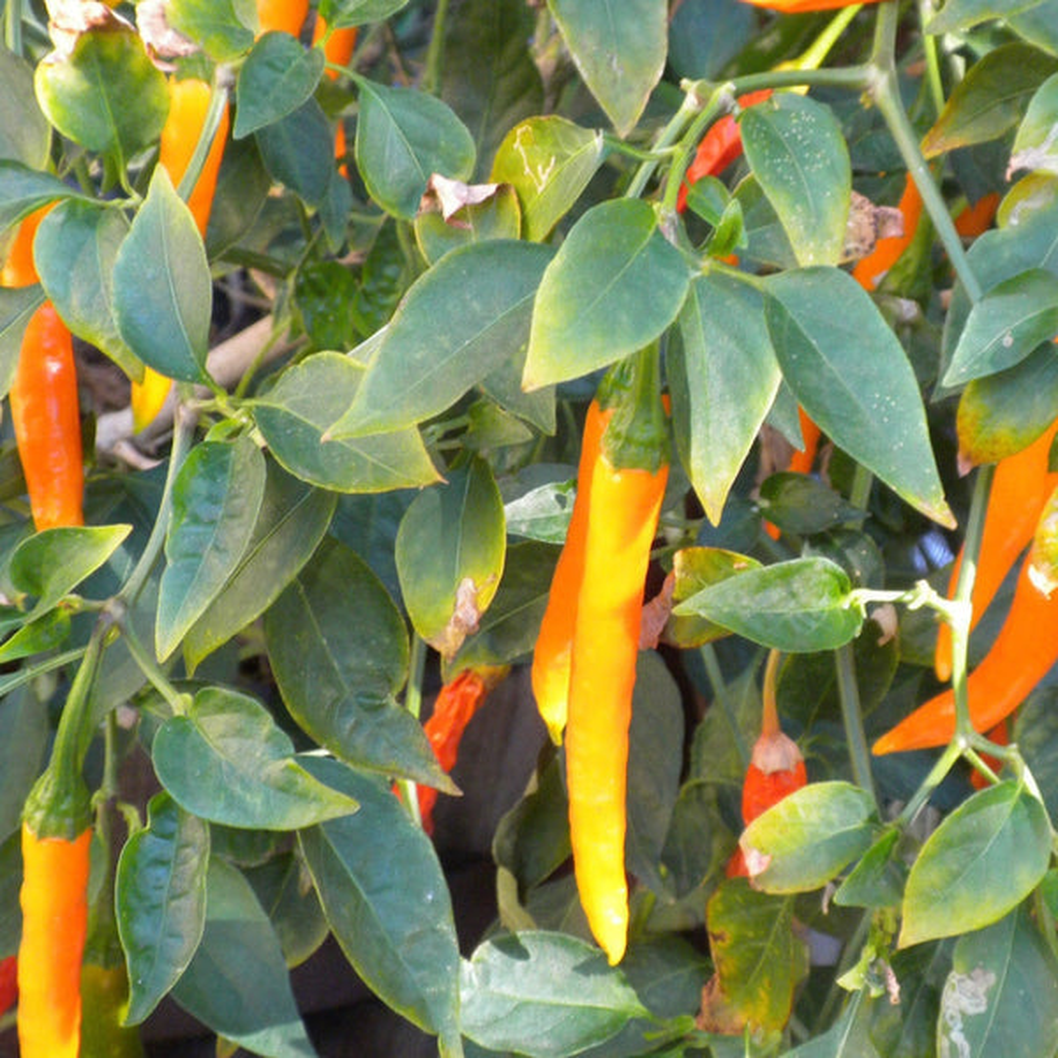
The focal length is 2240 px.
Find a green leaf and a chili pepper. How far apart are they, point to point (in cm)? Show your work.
Green leaf: at (387, 903), depth ≈ 46.3 cm
Chili pepper: at (614, 640), depth ≈ 43.4 cm
Difference in the image plane ≈ 7.2 cm
Depth difference = 46.3 − 43.4 = 2.9 cm
Distance = √(difference in the image plane² + depth difference²) = √(7.2² + 2.9²) = 7.8 cm
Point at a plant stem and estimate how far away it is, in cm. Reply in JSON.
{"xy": [965, 595], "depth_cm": 44.5}
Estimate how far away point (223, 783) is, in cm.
42.8
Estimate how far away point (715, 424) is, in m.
0.39
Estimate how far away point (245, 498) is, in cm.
42.5
